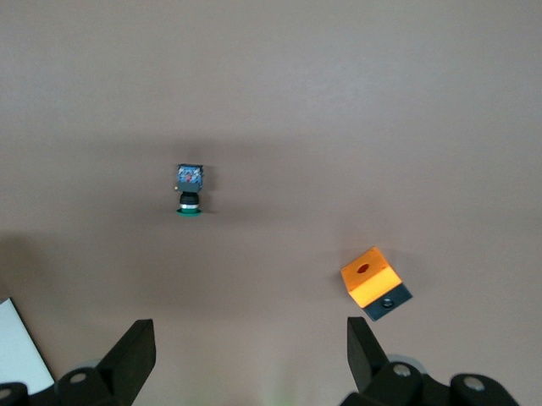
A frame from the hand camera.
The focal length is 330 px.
i need the depth for pixel 510,323
Answer: The distance from the camera to pixel 510,323 is 57.6cm.
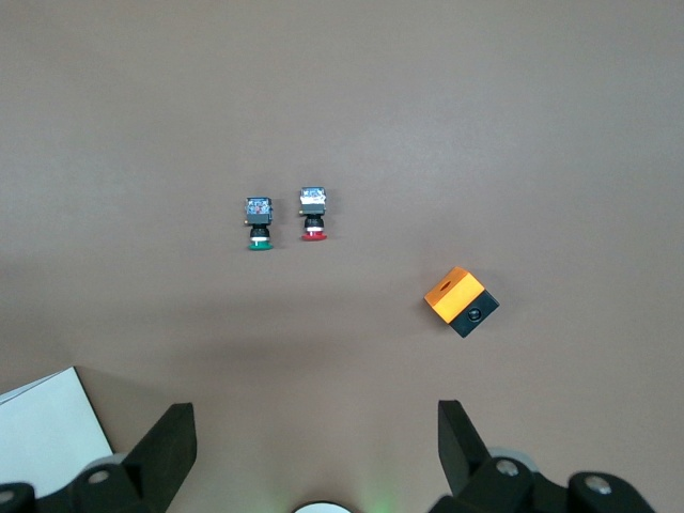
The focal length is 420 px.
i need the depth for pixel 541,324
Answer: The distance from the camera to pixel 541,324 is 65.6cm.
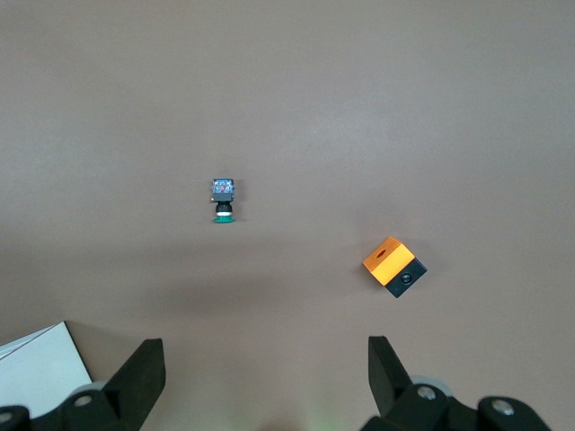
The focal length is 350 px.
i need the depth for pixel 482,305
Answer: The distance from the camera to pixel 482,305 is 66.2cm.
